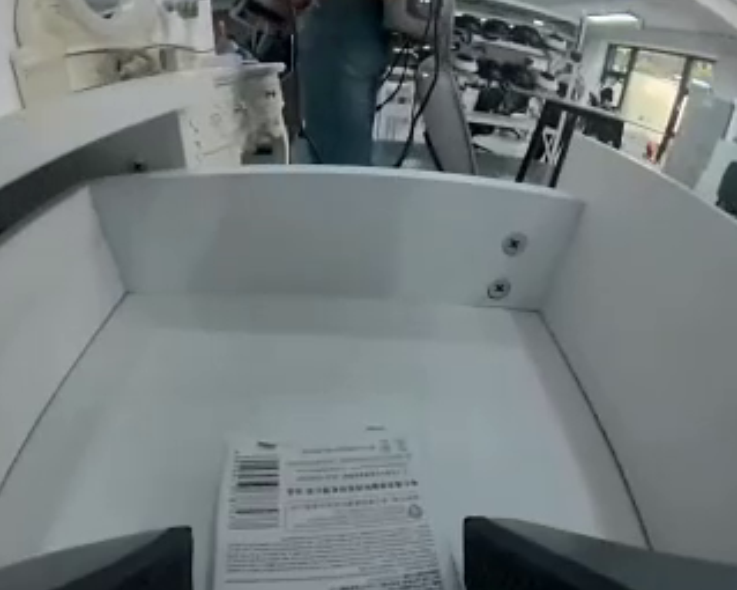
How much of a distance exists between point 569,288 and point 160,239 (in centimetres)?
24.4

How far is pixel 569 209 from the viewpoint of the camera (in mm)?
194

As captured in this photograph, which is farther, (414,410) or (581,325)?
(581,325)

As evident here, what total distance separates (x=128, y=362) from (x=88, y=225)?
0.08m

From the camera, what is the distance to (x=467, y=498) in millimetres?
120

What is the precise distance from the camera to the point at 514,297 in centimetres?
22.2

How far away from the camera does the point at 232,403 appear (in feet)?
0.47

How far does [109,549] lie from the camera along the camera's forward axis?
48 millimetres

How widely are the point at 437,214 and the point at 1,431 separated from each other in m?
0.23

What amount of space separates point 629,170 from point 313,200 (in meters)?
0.16

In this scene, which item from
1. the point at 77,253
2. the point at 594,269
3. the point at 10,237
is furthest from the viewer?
the point at 594,269

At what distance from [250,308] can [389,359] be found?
88 millimetres

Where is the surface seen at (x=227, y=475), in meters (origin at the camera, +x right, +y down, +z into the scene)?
(-0.054, 0.068, 0.115)

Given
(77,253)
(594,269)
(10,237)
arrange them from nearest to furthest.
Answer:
(10,237) < (77,253) < (594,269)

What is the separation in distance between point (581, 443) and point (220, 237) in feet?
0.72

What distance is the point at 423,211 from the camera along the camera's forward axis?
0.623ft

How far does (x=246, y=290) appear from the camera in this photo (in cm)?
20.2

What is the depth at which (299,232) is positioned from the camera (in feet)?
0.63

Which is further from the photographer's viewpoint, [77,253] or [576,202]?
[576,202]

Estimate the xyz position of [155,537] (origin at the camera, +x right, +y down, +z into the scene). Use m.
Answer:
(-0.048, 0.054, 0.058)

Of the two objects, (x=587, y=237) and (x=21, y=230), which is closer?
(x=21, y=230)

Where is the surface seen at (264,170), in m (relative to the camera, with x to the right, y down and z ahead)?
(-0.052, -0.066, 0.177)

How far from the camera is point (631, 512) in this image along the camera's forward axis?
0.400ft
